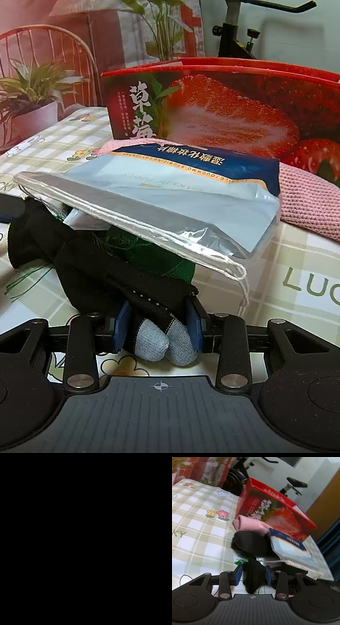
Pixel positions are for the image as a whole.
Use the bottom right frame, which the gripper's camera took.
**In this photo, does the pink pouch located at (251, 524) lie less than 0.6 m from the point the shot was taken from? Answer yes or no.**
yes

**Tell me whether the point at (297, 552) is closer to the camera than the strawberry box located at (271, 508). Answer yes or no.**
yes

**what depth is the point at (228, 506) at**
roughly 35.3 cm

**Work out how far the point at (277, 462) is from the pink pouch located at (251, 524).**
roughly 116.2 cm

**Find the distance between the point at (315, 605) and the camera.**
roughly 4.3 cm

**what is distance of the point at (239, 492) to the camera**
roughly 102.3 cm

